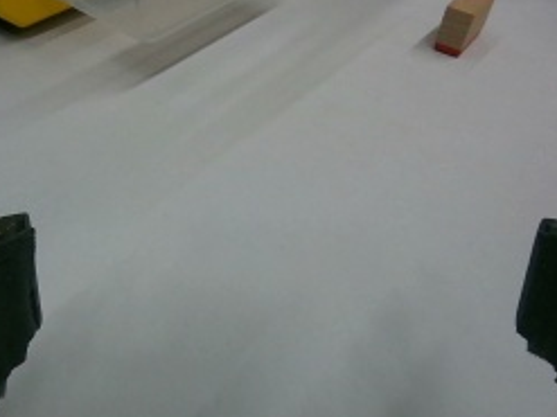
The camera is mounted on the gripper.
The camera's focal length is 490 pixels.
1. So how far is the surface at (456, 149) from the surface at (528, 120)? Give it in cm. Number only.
4.8
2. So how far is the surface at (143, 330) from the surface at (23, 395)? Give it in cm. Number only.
3.7
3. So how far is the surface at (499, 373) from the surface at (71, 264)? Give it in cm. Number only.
13.9
